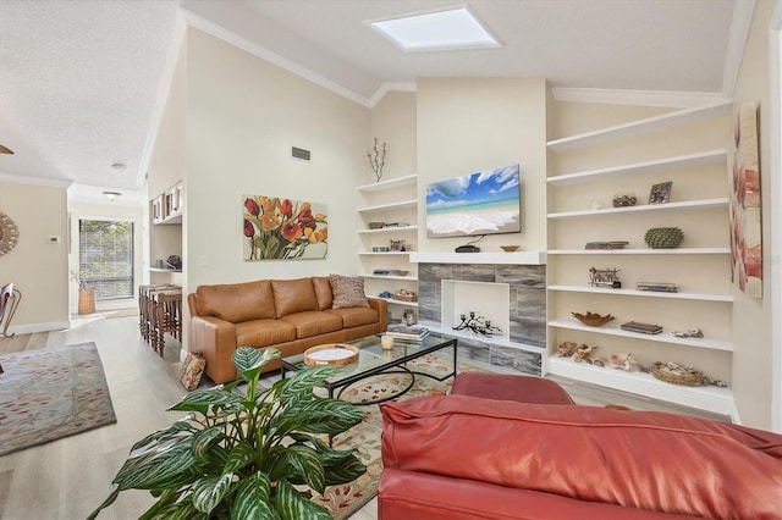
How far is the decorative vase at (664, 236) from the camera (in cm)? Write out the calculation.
Edges: (643, 238), (684, 238)
Real span ≈ 34.6 cm
Span in the image = 684 − 643 = 41 px
Focal length ≈ 330 px
Depth = focal length × real span ÷ span in the image = 330 × 34.6 ÷ 41 = 278.5 cm
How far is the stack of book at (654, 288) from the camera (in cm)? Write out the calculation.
Edges: (636, 286), (678, 288)
Real span ≈ 37.4 cm
Span in the image = √((678 − 636)² + (288 − 286)²) = 42 px
Depth = focal length × real span ÷ span in the image = 330 × 37.4 ÷ 42 = 293.9 cm
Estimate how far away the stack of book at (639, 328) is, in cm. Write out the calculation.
Edges: (620, 325), (662, 332)
Real span ≈ 38.3 cm
Span in the image = √((662 − 620)² + (332 − 325)²) = 43 px
Depth = focal length × real span ÷ span in the image = 330 × 38.3 ÷ 43 = 293.9 cm
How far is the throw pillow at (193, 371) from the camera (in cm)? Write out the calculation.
Edges: (196, 353), (187, 391)
Real span ≈ 36.5 cm
Span in the image = √((196 − 187)² + (391 − 353)²) = 39 px
Depth = focal length × real span ÷ span in the image = 330 × 36.5 ÷ 39 = 308.8 cm
